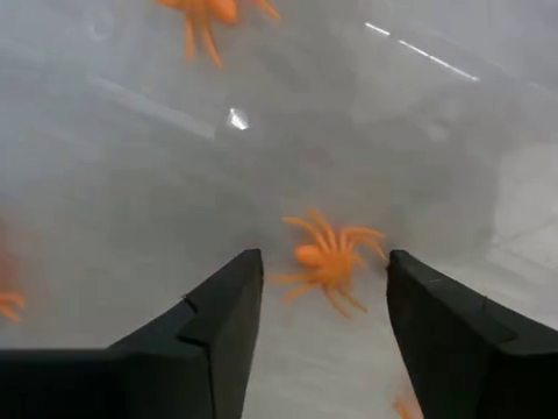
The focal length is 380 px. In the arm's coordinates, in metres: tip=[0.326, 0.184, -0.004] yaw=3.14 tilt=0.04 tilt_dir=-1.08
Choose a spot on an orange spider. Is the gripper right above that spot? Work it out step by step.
Orange spider: pixel (328, 258)
Going straight down, the gripper lands at: (330, 267)
Error right in the image ≈ -0.001 m
Error up in the image ≈ 0.003 m
Image right, in the arm's axes = (cos(yaw), sin(yaw)) = (cos(3.14), sin(3.14)) = (-1.000, 0.002)
Image up, in the arm's axes = (-sin(yaw), cos(yaw)) = (-0.002, -1.000)
Move = error right × image right + error up × image up = -0.001 × (-1.000, 0.002) + 0.003 × (-0.002, -1.000) = (0.001, -0.003) m
Goal = tip + move = (0.326, 0.184) + (0.001, -0.003) = (0.327, 0.181) m
Distance to move = √(0.001² + (-0.003)²) = 0.003 m
Lined up (within 0.02 m)? 0.003 < 0.02, so yes
